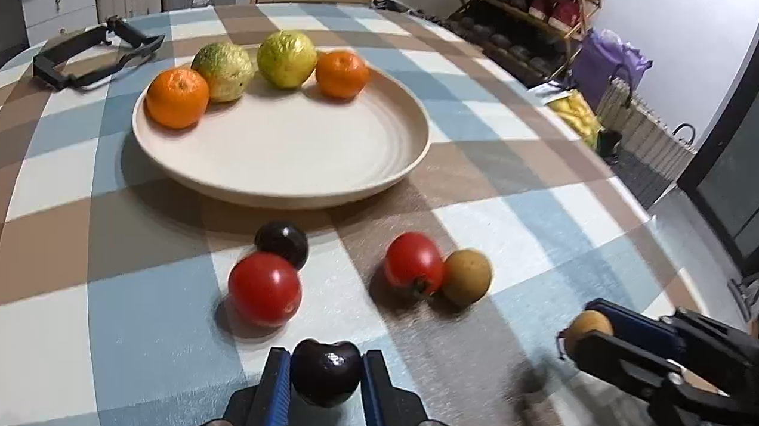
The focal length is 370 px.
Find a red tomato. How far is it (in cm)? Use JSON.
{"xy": [264, 282], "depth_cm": 13.7}
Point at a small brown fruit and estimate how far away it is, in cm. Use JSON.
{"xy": [466, 282], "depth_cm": 16.0}
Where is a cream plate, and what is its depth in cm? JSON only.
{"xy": [274, 148], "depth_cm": 22.5}
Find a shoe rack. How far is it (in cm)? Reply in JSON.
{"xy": [589, 5], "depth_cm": 92.2}
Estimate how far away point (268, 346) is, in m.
0.150
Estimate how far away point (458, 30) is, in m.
1.425
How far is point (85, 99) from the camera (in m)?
0.247
